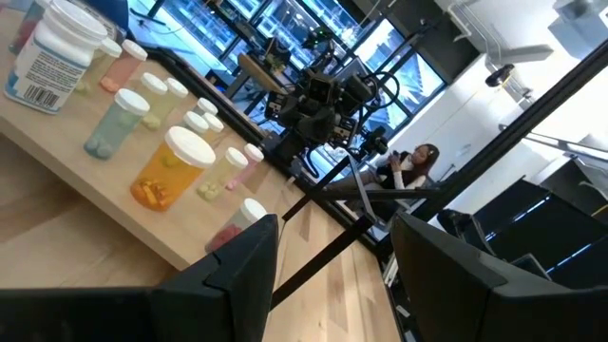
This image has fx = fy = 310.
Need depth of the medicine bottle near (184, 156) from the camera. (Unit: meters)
about 0.250 meters
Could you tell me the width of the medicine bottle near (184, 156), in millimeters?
about 38 millimeters
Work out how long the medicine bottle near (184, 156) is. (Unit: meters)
about 0.077 meters
